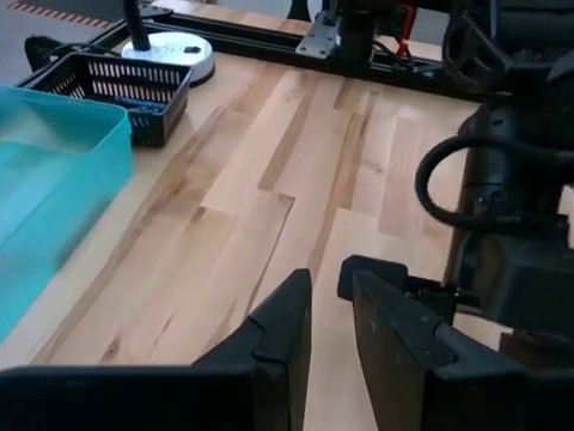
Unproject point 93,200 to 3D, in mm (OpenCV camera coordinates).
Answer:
(-173, -13, 352)

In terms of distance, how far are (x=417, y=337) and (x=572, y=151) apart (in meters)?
0.158

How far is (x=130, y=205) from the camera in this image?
0.381 metres

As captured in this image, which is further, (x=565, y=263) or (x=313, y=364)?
(x=313, y=364)

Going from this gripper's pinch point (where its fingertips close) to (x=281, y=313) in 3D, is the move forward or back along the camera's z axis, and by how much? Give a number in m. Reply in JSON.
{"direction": "back", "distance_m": 0.032}

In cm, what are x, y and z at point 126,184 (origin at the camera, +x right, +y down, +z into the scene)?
(-16.4, -3.1, 40.1)

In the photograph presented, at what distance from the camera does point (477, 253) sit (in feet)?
0.685

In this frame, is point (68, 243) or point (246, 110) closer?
point (68, 243)

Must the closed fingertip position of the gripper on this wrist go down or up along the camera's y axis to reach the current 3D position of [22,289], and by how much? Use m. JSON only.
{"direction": "down", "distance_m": 0.034}

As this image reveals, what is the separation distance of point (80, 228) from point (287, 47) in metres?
0.417

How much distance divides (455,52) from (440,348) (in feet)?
0.733

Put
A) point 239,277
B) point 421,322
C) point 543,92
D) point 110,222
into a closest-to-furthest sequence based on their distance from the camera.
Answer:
point 421,322 → point 543,92 → point 239,277 → point 110,222

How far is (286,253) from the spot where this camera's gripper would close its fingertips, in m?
0.242

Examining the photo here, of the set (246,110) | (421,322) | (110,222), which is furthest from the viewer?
(246,110)

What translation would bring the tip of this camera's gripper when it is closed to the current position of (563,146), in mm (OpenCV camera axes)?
(116, -52, 67)

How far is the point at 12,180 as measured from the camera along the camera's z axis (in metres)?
0.395

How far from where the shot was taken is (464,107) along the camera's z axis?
543 millimetres

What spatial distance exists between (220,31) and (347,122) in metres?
0.298

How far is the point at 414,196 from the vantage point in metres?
0.410

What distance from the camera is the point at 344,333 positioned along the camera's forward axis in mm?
299

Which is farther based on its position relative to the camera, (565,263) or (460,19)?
(460,19)

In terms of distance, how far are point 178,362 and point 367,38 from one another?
0.498m

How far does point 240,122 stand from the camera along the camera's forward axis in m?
0.489

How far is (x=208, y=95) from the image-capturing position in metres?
0.529

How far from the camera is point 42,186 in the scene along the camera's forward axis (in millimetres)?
391

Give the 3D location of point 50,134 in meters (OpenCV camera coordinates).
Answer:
(-0.255, -0.087, 0.425)

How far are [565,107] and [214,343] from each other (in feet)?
0.851
